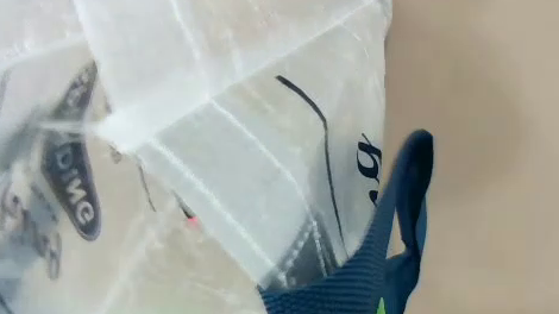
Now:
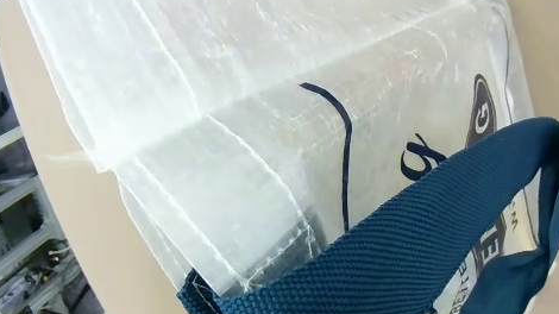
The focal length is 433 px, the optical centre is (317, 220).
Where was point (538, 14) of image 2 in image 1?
out of view
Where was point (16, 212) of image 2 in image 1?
out of view
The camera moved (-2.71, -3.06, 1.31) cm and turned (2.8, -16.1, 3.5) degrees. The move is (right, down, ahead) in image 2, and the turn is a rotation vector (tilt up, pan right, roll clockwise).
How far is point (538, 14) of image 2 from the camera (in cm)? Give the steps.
Match in image 1: out of view, so can't triangulate
Depth ~ 26.7 cm
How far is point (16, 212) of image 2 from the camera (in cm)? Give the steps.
Match in image 1: out of view, so can't triangulate
Depth ~ 126.3 cm
